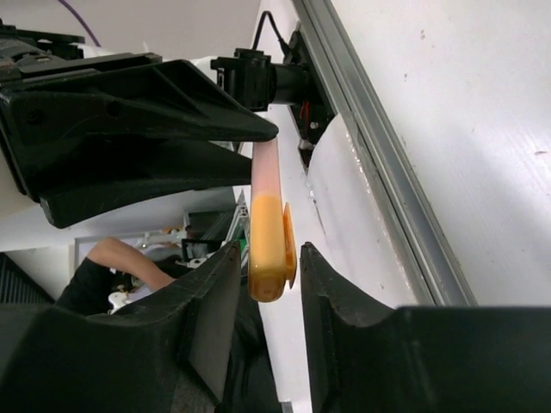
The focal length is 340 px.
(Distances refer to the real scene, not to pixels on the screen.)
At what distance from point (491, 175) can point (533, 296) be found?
96 mm

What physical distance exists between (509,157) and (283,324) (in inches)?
23.60

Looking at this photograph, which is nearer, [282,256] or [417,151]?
[282,256]

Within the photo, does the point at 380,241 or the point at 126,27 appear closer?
the point at 380,241

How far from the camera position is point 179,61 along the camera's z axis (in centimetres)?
20.2

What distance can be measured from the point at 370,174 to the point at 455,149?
0.13m

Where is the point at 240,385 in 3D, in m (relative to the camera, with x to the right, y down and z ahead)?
(-0.120, 0.510, 0.946)

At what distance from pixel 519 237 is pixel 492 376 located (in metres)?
0.28

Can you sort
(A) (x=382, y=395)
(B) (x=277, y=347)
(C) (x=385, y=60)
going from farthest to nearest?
(B) (x=277, y=347)
(C) (x=385, y=60)
(A) (x=382, y=395)

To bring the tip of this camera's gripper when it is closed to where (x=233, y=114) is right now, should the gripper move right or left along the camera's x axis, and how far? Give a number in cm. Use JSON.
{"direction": "left", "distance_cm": 2.2}

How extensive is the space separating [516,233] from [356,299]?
0.24m

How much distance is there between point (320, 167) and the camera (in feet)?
1.73

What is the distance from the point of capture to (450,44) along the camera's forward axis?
0.979ft

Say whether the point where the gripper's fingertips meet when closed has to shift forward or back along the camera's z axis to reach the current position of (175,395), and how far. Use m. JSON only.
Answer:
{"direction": "back", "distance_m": 0.078}

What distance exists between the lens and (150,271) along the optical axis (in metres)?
0.94

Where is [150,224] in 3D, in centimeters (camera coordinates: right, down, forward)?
(-125.3, 18.9, 318.0)

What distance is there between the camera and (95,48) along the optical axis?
487mm

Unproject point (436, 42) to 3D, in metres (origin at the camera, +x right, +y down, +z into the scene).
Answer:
(0.143, -0.151, 0.313)

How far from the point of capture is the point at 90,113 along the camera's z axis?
6.15 inches

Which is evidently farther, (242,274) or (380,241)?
(242,274)

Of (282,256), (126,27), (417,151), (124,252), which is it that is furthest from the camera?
(124,252)

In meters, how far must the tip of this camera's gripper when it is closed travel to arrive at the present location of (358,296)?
0.07

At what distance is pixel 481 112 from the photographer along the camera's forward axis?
27.5 centimetres

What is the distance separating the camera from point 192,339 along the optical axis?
76 mm

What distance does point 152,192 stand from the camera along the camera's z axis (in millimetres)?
192

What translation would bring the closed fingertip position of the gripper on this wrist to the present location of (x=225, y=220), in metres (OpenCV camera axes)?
(-0.538, 0.139, 3.077)
